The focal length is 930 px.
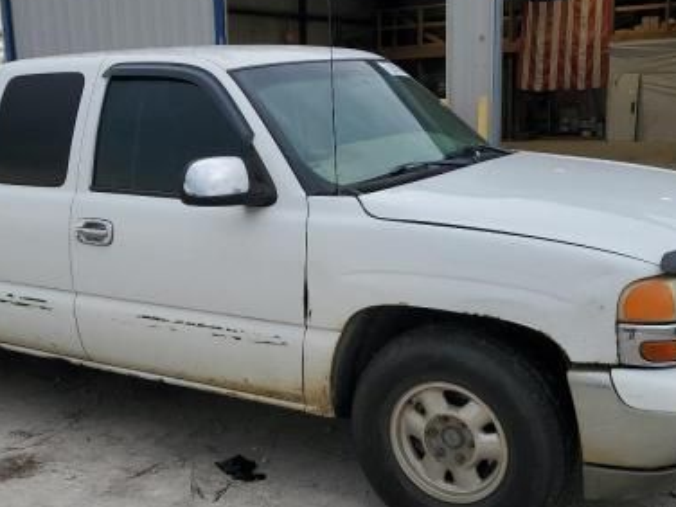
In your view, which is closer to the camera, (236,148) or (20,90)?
(236,148)

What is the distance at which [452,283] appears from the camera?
3.31 m

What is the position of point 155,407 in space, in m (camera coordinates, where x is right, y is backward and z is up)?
(-1.01, -5.06, -0.85)

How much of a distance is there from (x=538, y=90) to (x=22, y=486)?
2030 cm

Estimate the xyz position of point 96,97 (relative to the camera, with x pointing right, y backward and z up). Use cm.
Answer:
(-112, -427, 72)

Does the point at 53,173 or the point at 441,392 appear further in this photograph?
the point at 53,173

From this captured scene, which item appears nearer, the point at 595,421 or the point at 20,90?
the point at 595,421

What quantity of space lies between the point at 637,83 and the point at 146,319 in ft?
58.7

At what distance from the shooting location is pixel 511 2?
24.4 meters

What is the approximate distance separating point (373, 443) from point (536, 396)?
676 mm

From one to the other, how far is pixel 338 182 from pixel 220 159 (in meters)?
0.49

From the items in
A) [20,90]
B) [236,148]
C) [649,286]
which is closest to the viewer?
[649,286]

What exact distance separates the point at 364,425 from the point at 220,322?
2.47 feet

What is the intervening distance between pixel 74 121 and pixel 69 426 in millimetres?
1626

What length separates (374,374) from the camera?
353 centimetres

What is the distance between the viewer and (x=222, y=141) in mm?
3890

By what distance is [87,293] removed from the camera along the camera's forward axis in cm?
423

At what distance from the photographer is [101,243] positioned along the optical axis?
162 inches

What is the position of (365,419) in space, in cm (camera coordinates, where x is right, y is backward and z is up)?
(11, -357, -64)

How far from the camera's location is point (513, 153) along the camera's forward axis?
4.73 metres

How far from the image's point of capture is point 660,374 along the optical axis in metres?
3.10

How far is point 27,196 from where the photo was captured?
4366 millimetres

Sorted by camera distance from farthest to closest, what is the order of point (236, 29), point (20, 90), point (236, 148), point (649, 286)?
point (236, 29) → point (20, 90) → point (236, 148) → point (649, 286)
